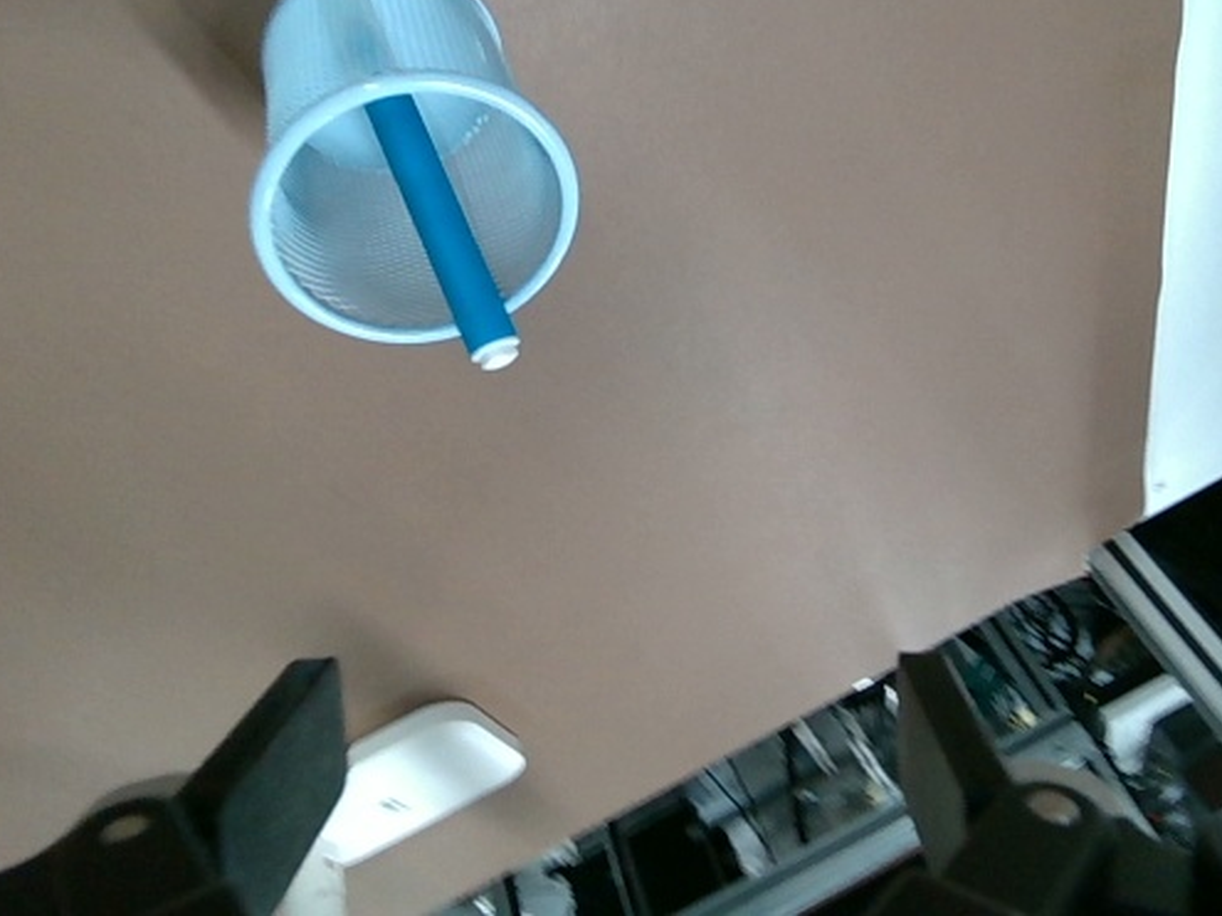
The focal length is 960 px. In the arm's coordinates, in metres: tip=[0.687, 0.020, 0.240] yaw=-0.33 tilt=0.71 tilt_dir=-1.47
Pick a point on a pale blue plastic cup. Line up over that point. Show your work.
Pale blue plastic cup: pixel (312, 77)
Where the gripper would land: (438, 151)
Gap right in the image ≈ -0.029 m
Gap up in the image ≈ 0.031 m
Image right, in the arm's axes = (cos(yaw), sin(yaw)) = (cos(-0.33), sin(-0.33)) = (0.946, -0.324)
Image up, in the arm's axes = (-sin(yaw), cos(yaw)) = (0.324, 0.946)
Move = gap right × image right + gap up × image up = -0.029 × (0.946, -0.324) + 0.031 × (0.324, 0.946) = (-0.017, 0.039) m
Goal = tip + move = (0.687, 0.020) + (-0.017, 0.039) = (0.670, 0.059) m
Length of the move = √((-0.017)² + 0.039²) = 0.043 m
Lined up before moving (within 0.02 m)? 0.043 ≥ 0.02, so no
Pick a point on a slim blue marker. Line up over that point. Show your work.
Slim blue marker: pixel (438, 228)
Where the gripper would land: (438, 151)
Gap right in the image ≈ -0.006 m
Gap up in the image ≈ -0.014 m
Image right, in the arm's axes = (cos(yaw), sin(yaw)) = (cos(-0.33), sin(-0.33)) = (0.946, -0.324)
Image up, in the arm's axes = (-sin(yaw), cos(yaw)) = (0.324, 0.946)
Move = gap right × image right + gap up × image up = -0.006 × (0.946, -0.324) + (-0.014) × (0.324, 0.946) = (-0.010, -0.011) m
Goal = tip + move = (0.687, 0.020) + (-0.010, -0.011) = (0.677, 0.009) m
Length of the move = √((-0.010)² + (-0.011)²) = 0.015 m
Lined up before moving (within 0.02 m)? 0.015 < 0.02, so yes
